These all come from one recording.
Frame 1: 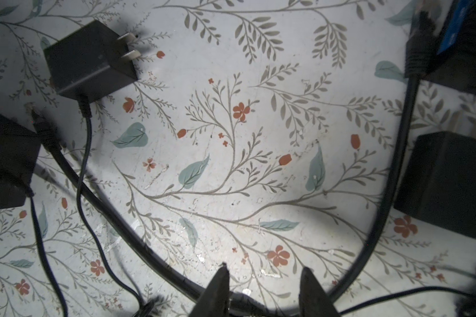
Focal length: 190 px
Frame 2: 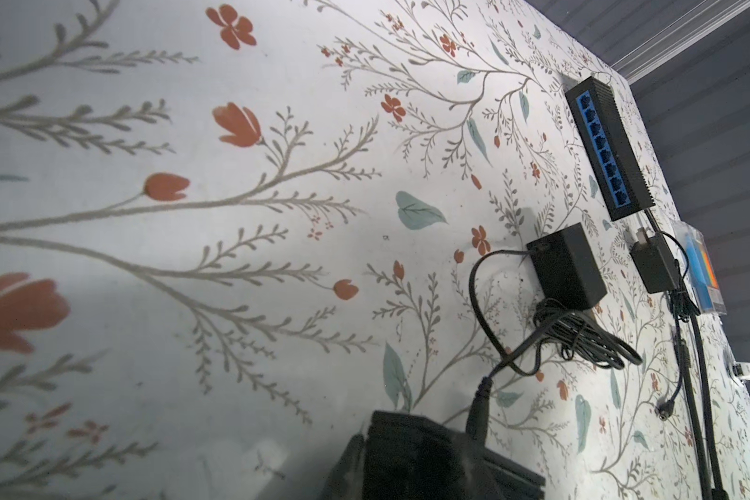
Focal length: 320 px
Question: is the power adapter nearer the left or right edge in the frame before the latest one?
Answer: Right.

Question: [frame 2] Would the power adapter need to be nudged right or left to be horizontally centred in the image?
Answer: Left.

